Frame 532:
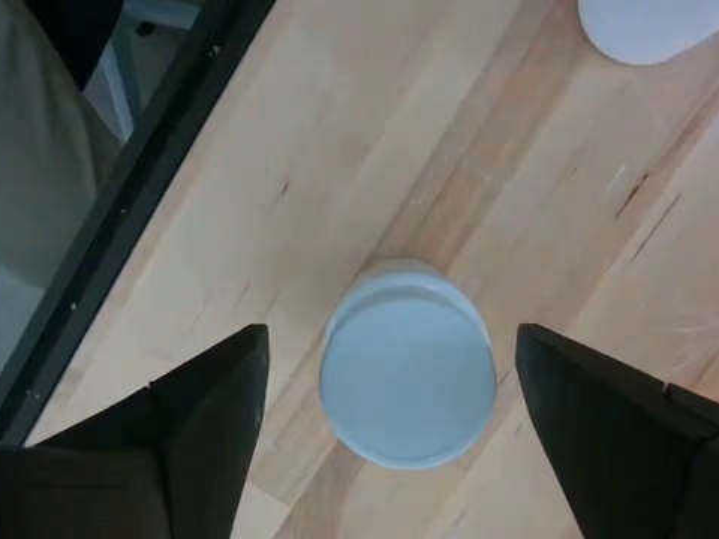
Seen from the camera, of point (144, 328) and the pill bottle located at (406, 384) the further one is point (144, 328).
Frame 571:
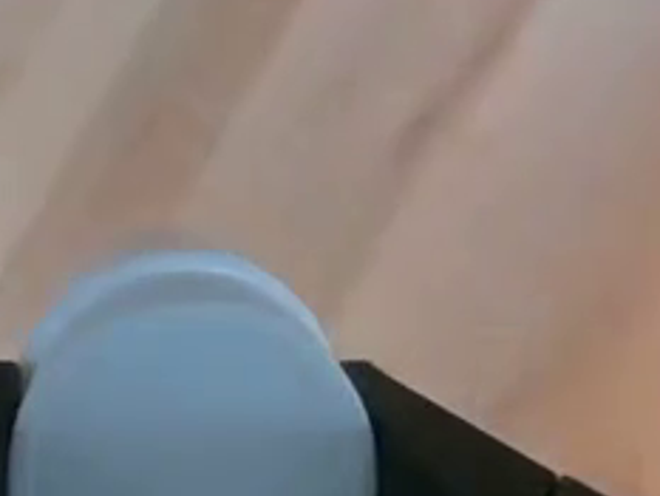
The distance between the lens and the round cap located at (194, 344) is 0.087 m.
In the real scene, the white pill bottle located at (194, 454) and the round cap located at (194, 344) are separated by 0.011 m, point to point.
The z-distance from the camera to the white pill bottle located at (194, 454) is 0.087 m.
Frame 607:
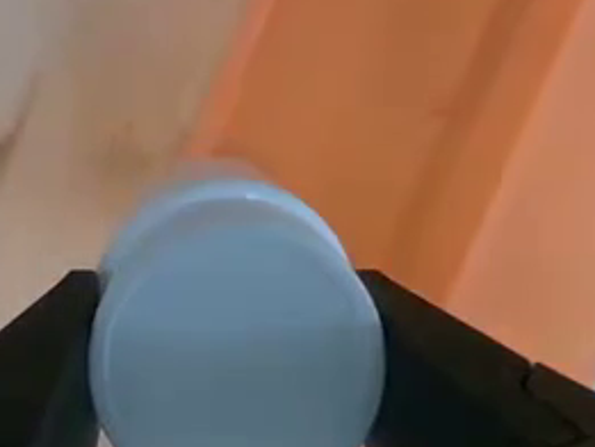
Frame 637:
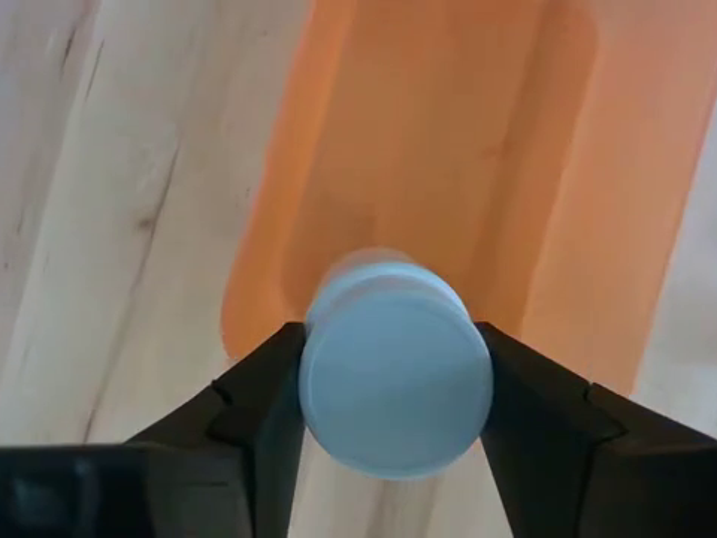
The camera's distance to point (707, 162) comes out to 0.220 m.
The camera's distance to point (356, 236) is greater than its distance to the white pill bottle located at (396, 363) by 0.121 m.
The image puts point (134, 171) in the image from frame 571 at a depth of 0.201 m.
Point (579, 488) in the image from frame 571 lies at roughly 0.081 m from the camera.
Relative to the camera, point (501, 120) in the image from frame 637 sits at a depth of 0.212 m.
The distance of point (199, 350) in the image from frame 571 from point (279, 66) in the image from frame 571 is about 0.129 m.
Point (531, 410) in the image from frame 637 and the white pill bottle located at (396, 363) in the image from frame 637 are 0.024 m apart.
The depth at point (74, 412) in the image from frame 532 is 0.179 m.
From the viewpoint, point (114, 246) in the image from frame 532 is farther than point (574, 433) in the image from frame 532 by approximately 0.087 m.
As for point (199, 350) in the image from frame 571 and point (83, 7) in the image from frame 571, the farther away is point (83, 7) in the image from frame 571.
